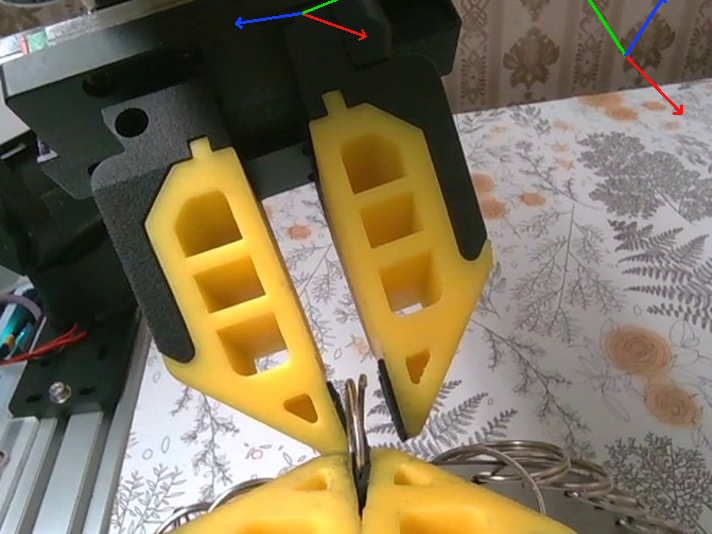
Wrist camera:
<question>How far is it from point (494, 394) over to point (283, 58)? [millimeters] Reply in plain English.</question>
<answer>The distance is about 273mm.</answer>
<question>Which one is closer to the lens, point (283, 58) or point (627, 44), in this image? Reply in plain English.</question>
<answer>Point (283, 58) is in front.</answer>
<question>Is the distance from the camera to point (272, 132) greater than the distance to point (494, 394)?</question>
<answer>no</answer>
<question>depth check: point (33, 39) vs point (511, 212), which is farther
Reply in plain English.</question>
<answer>Point (511, 212) is further away.</answer>
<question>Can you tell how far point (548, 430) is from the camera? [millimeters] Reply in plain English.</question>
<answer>About 317mm from the camera.</answer>
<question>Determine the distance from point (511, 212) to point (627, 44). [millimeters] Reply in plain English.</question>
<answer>approx 362mm</answer>
